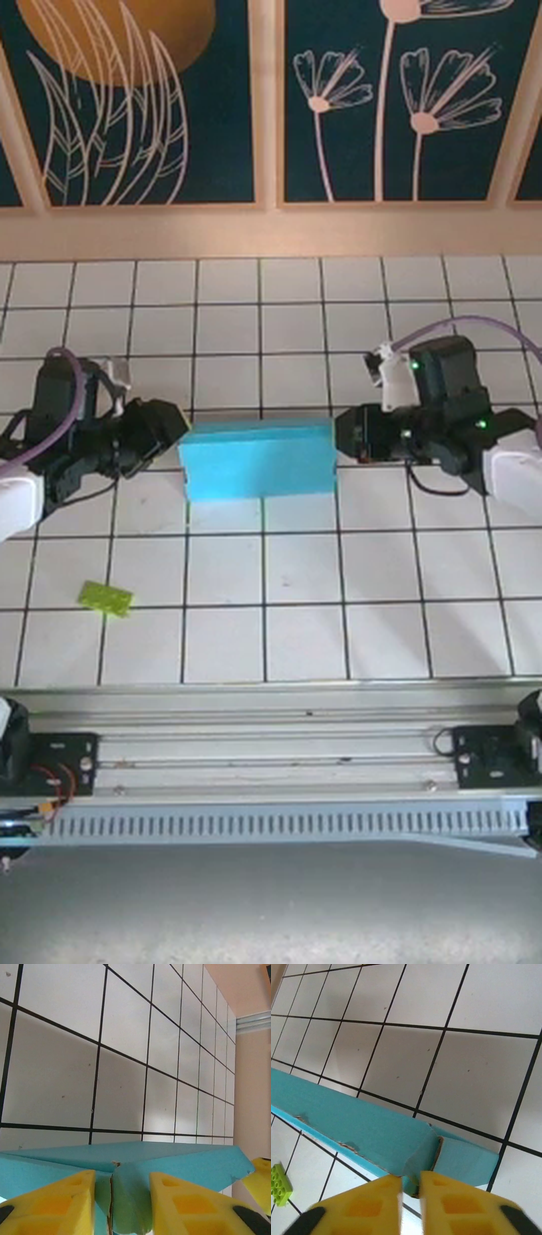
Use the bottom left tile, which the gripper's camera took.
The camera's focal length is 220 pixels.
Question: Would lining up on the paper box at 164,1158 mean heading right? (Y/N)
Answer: Y

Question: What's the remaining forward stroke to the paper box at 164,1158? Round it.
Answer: Something like 2cm.

